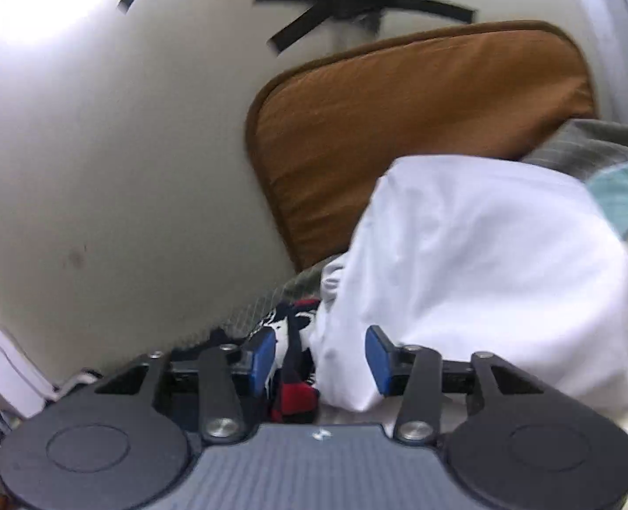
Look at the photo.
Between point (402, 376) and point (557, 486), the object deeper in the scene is point (402, 376).
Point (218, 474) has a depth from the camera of 47 millimeters.
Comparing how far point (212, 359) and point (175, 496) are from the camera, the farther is point (212, 359).
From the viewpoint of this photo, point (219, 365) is 83 millimeters away.
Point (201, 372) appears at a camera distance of 79 millimeters.
